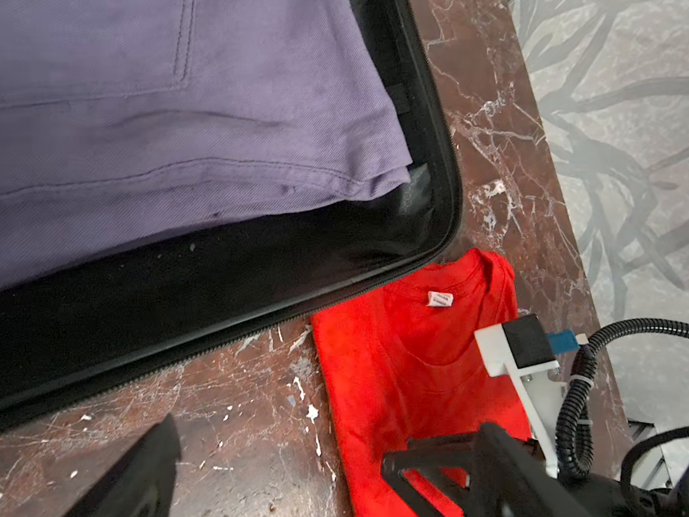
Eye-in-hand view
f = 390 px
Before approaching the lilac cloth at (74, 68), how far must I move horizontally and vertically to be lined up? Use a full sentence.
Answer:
To line the gripper up with the lilac cloth, it should move 5.1 inches to the left and 2.5 inches up.
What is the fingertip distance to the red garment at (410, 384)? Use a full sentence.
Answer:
The red garment sits 10.3 inches from the gripper's fingertips.
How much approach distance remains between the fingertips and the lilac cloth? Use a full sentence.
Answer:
The axial distance from the jaws to the lilac cloth is 6.2 inches.
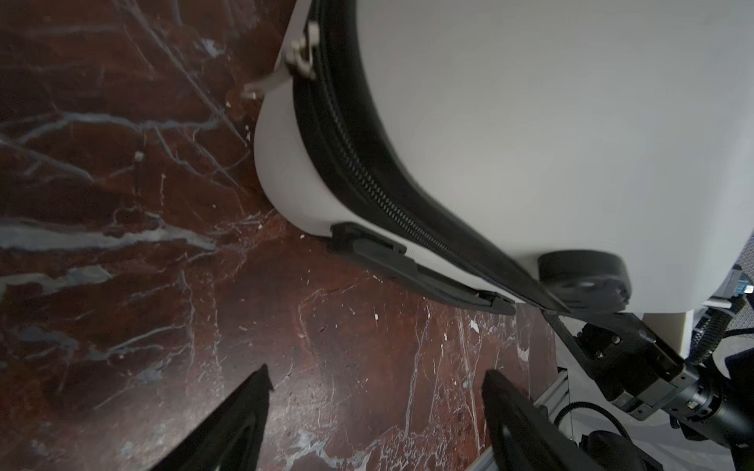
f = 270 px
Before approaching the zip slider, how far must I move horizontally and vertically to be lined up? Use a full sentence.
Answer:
To line the gripper up with the zip slider, it should move 0.9 inches to the left and 3.8 inches up.
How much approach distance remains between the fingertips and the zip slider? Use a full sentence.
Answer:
The axial distance from the jaws to the zip slider is 1.4 inches.
